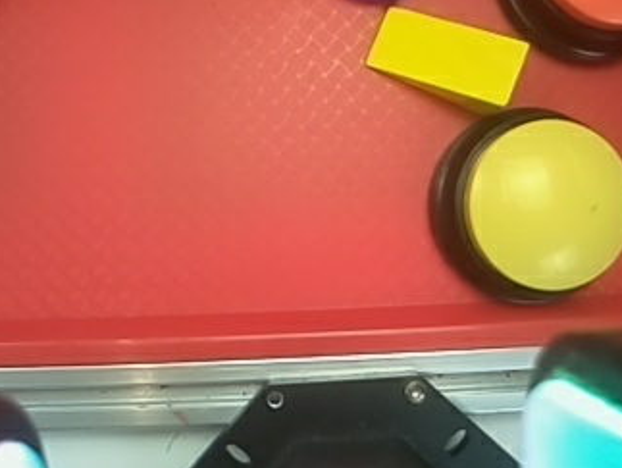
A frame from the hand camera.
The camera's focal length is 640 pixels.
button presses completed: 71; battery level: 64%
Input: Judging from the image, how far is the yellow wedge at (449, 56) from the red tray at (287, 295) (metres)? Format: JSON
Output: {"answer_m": 0.127}
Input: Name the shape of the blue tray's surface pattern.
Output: The tray is red, not blue.
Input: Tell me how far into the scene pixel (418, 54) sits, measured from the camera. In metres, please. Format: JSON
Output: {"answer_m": 0.279}
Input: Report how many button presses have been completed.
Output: 71 button presses have been completed.
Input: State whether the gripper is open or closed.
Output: It is open.
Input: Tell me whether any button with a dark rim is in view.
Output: Yes, a button with a dark rim is in view.
